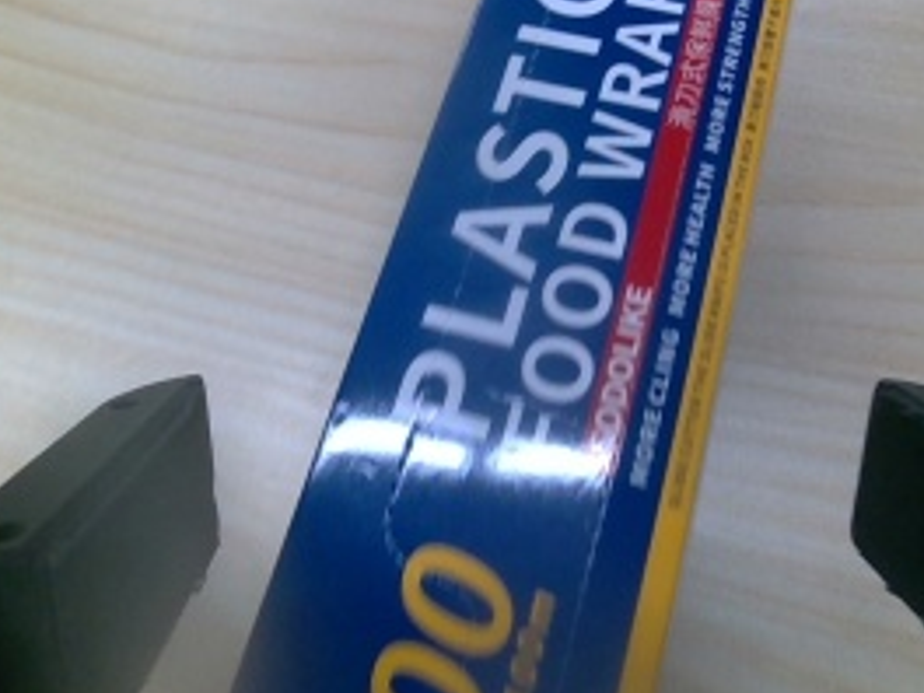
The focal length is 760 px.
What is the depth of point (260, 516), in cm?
15.4
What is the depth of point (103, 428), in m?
0.08
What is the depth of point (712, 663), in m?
0.14
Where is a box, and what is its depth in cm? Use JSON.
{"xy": [453, 656], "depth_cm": 9.1}
